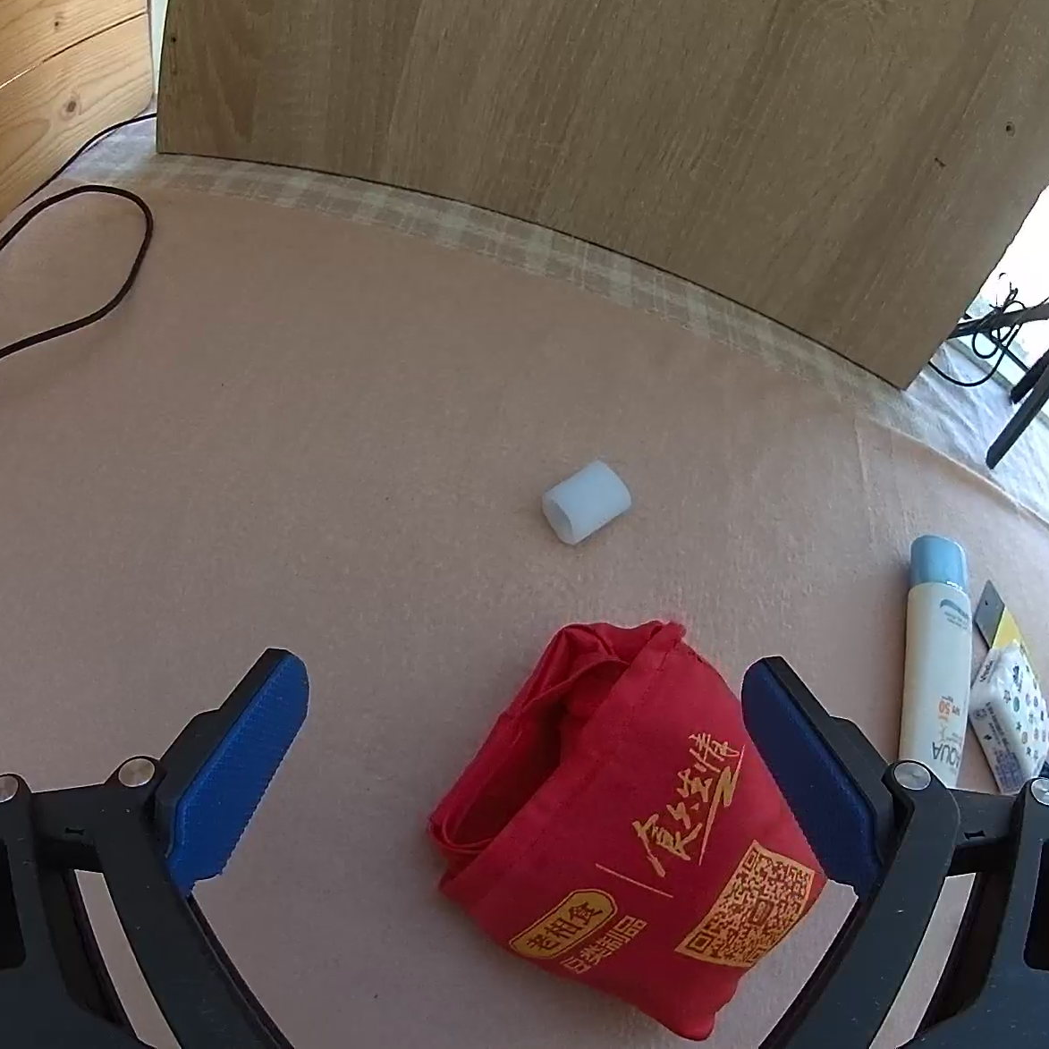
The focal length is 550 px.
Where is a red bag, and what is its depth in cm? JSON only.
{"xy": [619, 837], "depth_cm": 11.4}
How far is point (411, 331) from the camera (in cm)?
22.7
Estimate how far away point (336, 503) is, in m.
0.181
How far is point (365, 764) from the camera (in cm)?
14.4
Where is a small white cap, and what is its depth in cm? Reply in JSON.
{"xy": [589, 497], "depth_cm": 19.5}
